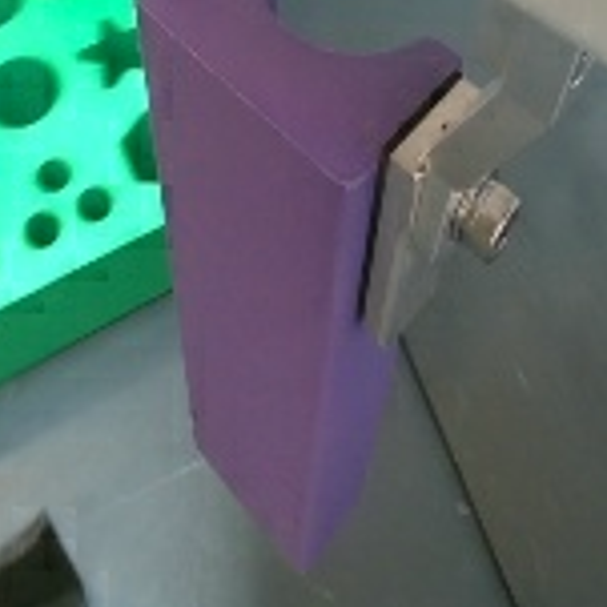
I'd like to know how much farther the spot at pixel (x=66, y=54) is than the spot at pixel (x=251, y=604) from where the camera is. 9.1 centimetres
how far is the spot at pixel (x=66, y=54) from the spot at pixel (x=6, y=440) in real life 19.6 centimetres
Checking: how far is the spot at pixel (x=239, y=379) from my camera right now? 18.5 centimetres
